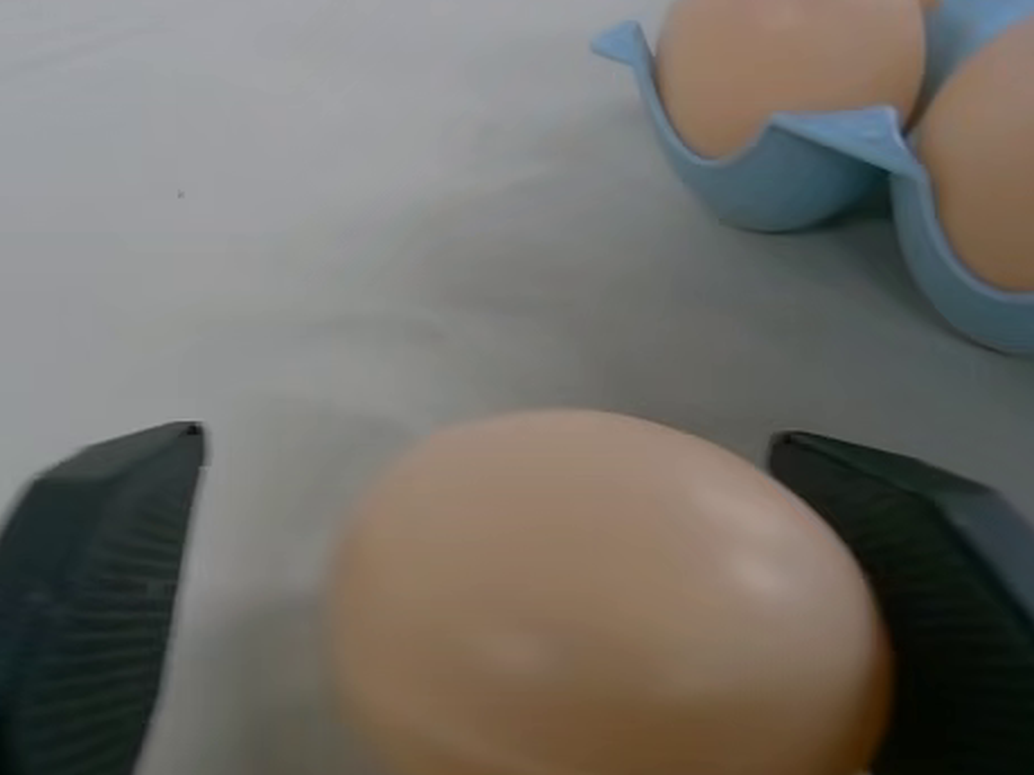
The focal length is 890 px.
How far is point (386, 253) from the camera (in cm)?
16.2
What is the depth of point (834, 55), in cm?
12.7
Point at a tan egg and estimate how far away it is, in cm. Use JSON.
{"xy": [607, 647], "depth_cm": 6.5}
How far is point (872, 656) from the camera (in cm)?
7.0
